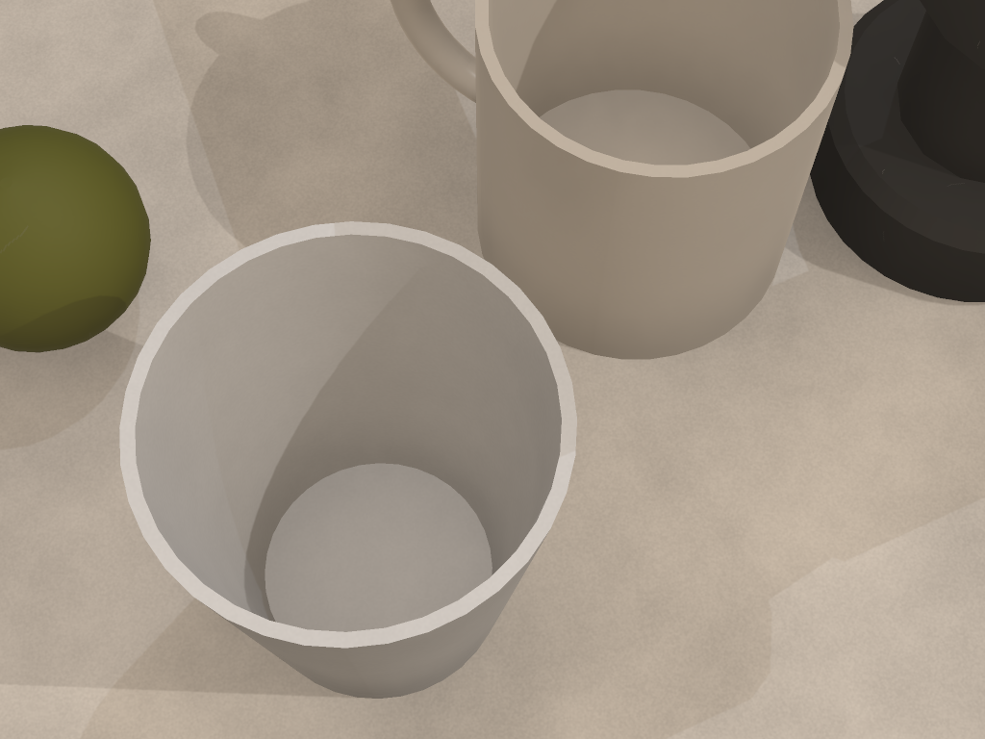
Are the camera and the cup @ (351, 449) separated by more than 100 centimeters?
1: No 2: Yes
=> 1
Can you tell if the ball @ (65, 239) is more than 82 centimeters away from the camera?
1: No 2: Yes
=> 1
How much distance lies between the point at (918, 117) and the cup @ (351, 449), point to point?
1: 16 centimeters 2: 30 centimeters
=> 1
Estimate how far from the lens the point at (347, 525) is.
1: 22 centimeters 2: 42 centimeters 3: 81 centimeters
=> 2
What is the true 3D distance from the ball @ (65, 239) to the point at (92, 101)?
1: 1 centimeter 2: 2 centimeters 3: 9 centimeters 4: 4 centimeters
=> 3
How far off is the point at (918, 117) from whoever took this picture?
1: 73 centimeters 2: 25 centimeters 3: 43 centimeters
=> 3
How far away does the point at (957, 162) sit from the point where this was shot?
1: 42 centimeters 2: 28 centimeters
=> 1
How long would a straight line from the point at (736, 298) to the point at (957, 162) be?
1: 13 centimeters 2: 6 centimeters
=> 2
